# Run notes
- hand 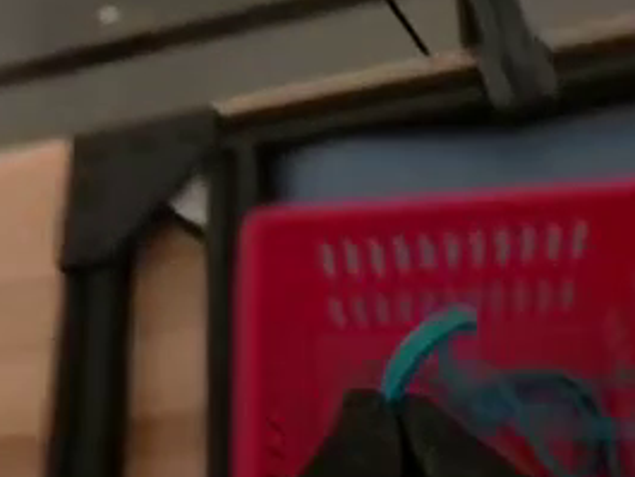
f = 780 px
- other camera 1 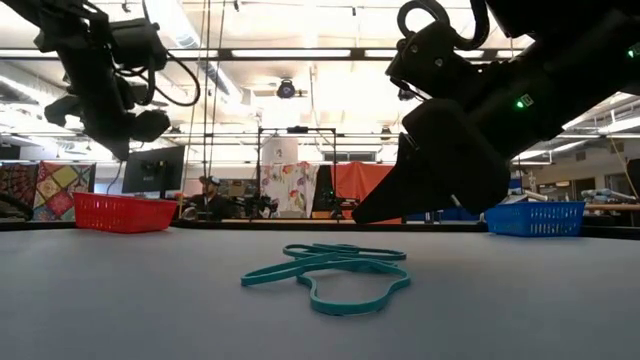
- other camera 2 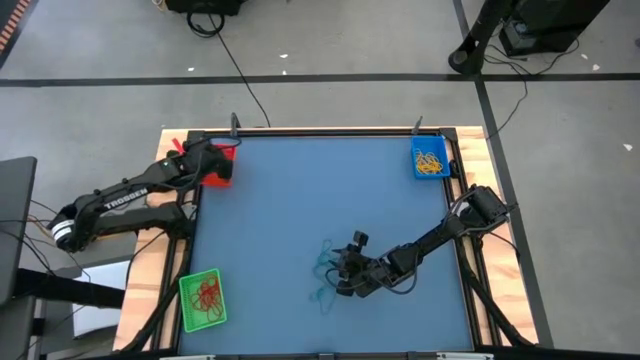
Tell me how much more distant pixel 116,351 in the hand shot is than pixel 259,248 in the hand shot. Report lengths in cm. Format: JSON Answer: {"estimate_cm": 5.6}
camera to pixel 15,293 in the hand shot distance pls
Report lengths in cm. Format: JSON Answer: {"estimate_cm": 31.3}
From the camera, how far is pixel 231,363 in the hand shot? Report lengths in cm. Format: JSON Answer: {"estimate_cm": 25.0}
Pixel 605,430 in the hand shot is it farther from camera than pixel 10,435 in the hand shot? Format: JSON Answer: {"estimate": false}
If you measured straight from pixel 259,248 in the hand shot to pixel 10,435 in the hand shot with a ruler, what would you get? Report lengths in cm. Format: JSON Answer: {"estimate_cm": 13.5}
